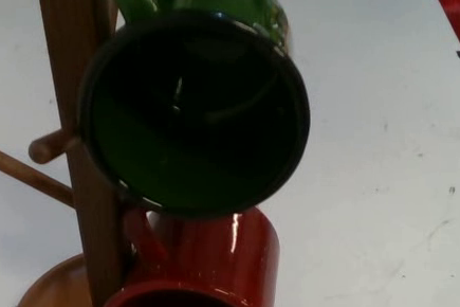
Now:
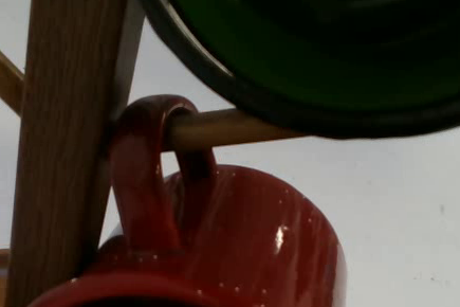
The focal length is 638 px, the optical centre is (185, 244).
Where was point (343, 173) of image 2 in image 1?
hidden
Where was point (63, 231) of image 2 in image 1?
[111, 258]
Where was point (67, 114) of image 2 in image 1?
[97, 209]
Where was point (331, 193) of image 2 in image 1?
hidden
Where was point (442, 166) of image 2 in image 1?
[388, 88]
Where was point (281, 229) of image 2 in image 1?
[222, 229]
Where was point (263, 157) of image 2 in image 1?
hidden
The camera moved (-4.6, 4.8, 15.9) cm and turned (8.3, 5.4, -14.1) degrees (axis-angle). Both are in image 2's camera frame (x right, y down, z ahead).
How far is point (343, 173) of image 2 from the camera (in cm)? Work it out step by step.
Same point in image 1: hidden, so can't triangulate
Estimated depth ≈ 48.3 cm
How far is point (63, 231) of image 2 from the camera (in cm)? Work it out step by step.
Same point in image 1: (111, 258)
Lens distortion: small
With the camera's turn undone = (111, 258) rotated by (-8.3, -5.4, 14.1) degrees = (36, 325)
Shift in y = 325 - 231 = 94 px
Pixels from centre = 325 - 244 = 81 px
Depth = (focal length · move down - pixels from centre · move ahead) / shift = (638 · 4.8 - 81 · 15.9) / 94 = (3062.4 - 1287.9) / 94 = 1774.5 / 94 = 18.9 cm
